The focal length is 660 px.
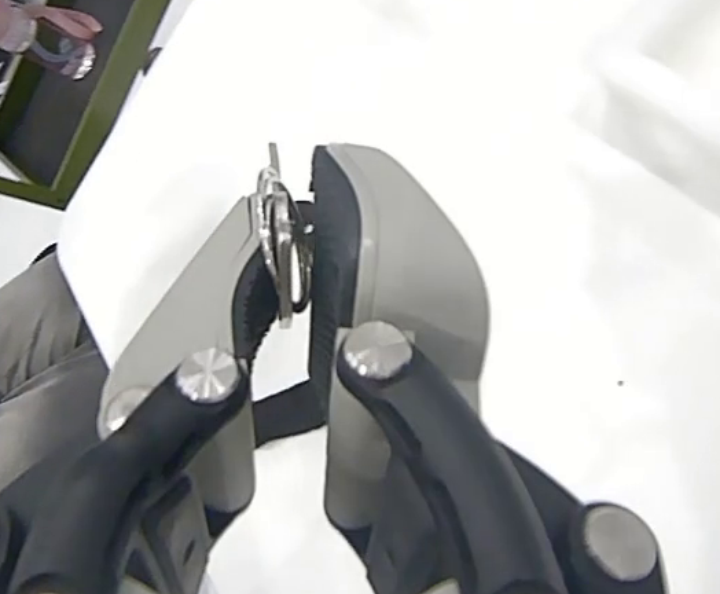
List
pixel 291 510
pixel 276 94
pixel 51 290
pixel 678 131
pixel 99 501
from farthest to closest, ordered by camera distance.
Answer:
pixel 51 290 → pixel 276 94 → pixel 291 510 → pixel 678 131 → pixel 99 501

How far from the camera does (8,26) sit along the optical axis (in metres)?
0.990

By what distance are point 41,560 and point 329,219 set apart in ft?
0.206

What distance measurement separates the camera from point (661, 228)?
14.27 inches

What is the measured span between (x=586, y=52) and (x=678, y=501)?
0.255m

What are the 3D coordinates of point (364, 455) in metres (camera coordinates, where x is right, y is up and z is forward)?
(0.000, -0.021, 0.091)

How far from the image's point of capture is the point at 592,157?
1.274ft

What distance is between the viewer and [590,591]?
0.075 m

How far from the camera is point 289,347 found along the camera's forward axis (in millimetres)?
501

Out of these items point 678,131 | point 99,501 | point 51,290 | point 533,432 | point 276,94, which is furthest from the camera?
point 51,290

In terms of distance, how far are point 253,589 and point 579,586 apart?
457 mm

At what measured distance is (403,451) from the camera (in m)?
0.083

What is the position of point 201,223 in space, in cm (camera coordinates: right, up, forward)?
(-14.8, 6.4, 57.5)

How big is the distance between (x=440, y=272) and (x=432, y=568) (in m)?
0.037

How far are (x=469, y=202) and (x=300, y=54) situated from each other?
0.218 meters

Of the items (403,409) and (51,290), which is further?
(51,290)

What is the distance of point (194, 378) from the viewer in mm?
87

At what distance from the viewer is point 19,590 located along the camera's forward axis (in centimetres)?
6.5

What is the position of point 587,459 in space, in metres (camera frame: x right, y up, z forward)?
(0.118, -0.086, 0.371)

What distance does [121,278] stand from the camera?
2.063 feet

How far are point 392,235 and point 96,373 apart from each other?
0.758 meters

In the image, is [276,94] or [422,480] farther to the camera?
[276,94]

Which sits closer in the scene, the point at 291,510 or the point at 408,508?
the point at 408,508
